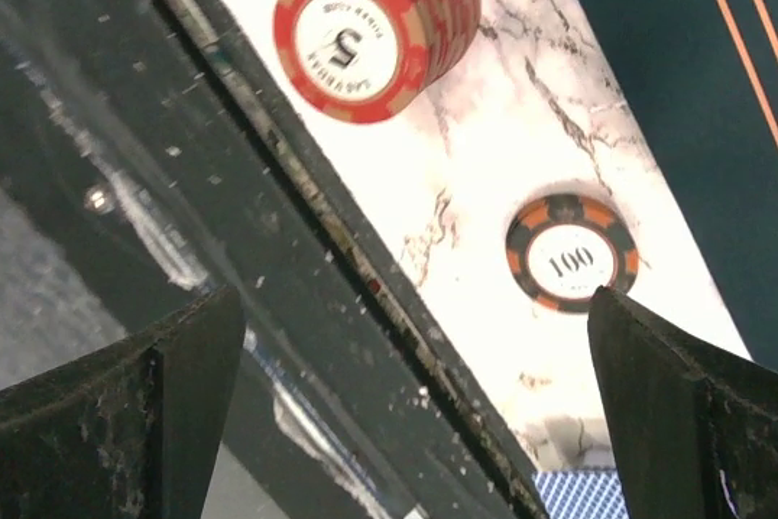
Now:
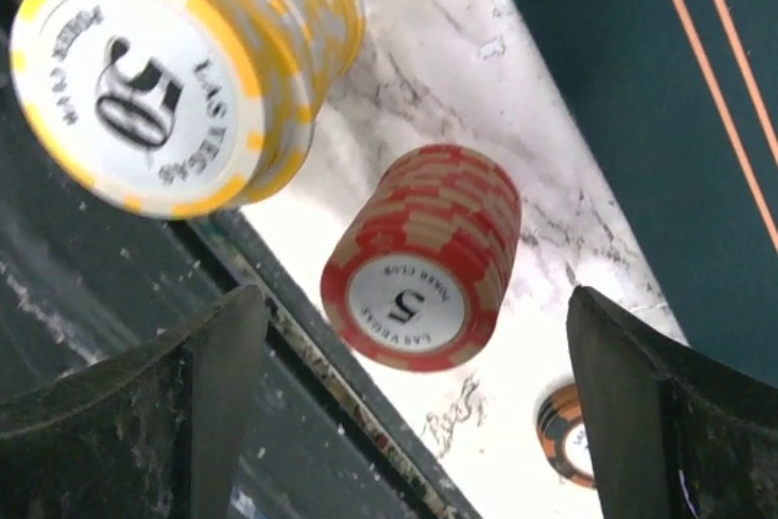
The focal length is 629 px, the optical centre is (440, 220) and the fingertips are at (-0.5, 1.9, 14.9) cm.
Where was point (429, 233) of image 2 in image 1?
out of view
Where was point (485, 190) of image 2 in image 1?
out of view
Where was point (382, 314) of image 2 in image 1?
[325, 58]
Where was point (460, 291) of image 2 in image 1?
[391, 25]
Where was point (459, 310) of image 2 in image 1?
[392, 48]
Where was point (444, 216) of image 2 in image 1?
out of view
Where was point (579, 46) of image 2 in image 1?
out of view
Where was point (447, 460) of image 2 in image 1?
[426, 290]
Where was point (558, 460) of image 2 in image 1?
[523, 277]
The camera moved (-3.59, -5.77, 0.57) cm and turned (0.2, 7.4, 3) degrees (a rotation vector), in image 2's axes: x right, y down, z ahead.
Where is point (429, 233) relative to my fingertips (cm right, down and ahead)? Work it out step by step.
In image 1: out of view, so can't triangulate
Depth ~ 13.0 cm
Right of the camera = (x - centre x) * depth / focal length = (429 - 440) * 13.0 / 629 = -0.2 cm
Down from the camera = (y - centre y) * depth / focal length = (233 - 220) * 13.0 / 629 = 0.3 cm
Offset = (right, down, depth) - fingertips = (-0.2, 0.3, 13.0) - (-0.5, 1.9, 14.9) = (0.3, -1.6, -1.9) cm
Between the fingers? no
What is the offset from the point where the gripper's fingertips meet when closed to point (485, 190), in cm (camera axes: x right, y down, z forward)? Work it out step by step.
In image 1: out of view, so can't triangulate
Depth ~ 14.9 cm
Right of the camera = (x - centre x) * depth / focal length = (485 - 440) * 14.9 / 629 = 1.1 cm
Down from the camera = (y - centre y) * depth / focal length = (190 - 220) * 14.9 / 629 = -0.7 cm
Offset = (right, down, depth) - fingertips = (1.1, -0.7, 14.9) - (-0.5, 1.9, 14.9) = (1.6, -2.6, 0.0) cm
Between the fingers? no
